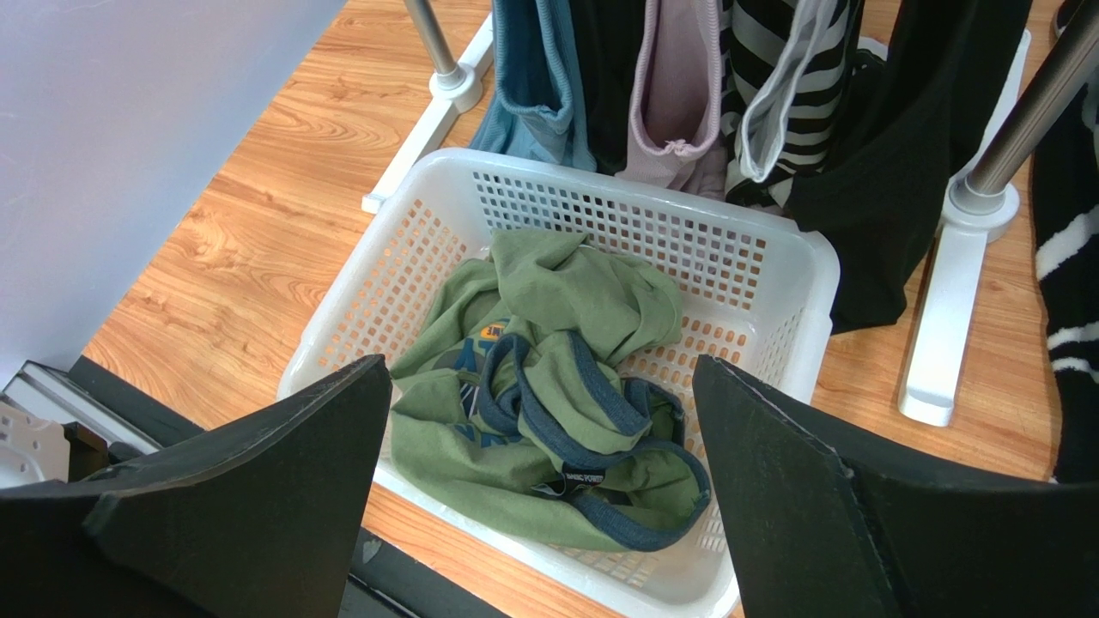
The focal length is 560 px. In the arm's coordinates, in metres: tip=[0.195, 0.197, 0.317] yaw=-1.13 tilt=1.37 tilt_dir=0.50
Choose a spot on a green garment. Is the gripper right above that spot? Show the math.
Green garment: at (536, 440)
Where the gripper would land: (640, 505)
Error right in the picture ~ -0.061 m
Error up in the picture ~ 0.038 m
Picture right, in the arm's axes = (cos(yaw), sin(yaw)) = (cos(-1.13), sin(-1.13)) = (0.427, -0.904)
Picture up, in the arm's axes = (-sin(yaw), cos(yaw)) = (0.904, 0.427)
Move = error right * picture right + error up * picture up = -0.061 * (0.427, -0.904) + 0.038 * (0.904, 0.427) = (0.008, 0.071) m
Goal = tip + move = (0.195, 0.197) + (0.008, 0.071) = (0.203, 0.268) m
Distance to move = sqrt(0.008**2 + 0.071**2) = 0.071 m
Lined up (within 0.02 m)? 0.071 >= 0.02, so no
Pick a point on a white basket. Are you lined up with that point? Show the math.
White basket: at (753, 269)
Where the gripper would land: (640, 505)
Error right in the picture ~ 0.096 m
Error up in the picture ~ 0.158 m
Picture right, in the arm's axes = (cos(yaw), sin(yaw)) = (cos(-1.13), sin(-1.13)) = (0.427, -0.904)
Picture up, in the arm's axes = (-sin(yaw), cos(yaw)) = (0.904, 0.427)
Move = error right * picture right + error up * picture up = 0.096 * (0.427, -0.904) + 0.158 * (0.904, 0.427) = (0.184, -0.019) m
Goal = tip + move = (0.195, 0.197) + (0.184, -0.019) = (0.379, 0.178) m
Distance to move = sqrt(0.184**2 + (-0.019)**2) = 0.185 m
Lined up (within 0.02 m)? 0.185 >= 0.02, so no
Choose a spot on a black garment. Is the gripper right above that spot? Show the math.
Black garment: at (608, 52)
Where the gripper would land: (640, 505)
Error right in the picture ~ 0.018 m (as if seen from straight overhead; perspective puts the point's pixel left of the landing spot)
Error up in the picture ~ 0.214 m
Picture right, in the arm's axes = (cos(yaw), sin(yaw)) = (cos(-1.13), sin(-1.13)) = (0.427, -0.904)
Picture up, in the arm's axes = (-sin(yaw), cos(yaw)) = (0.904, 0.427)
Move = error right * picture right + error up * picture up = 0.018 * (0.427, -0.904) + 0.214 * (0.904, 0.427) = (0.201, 0.075) m
Goal = tip + move = (0.195, 0.197) + (0.201, 0.075) = (0.396, 0.272) m
Distance to move = sqrt(0.201**2 + 0.075**2) = 0.215 m
Lined up (within 0.02 m)? 0.215 >= 0.02, so no
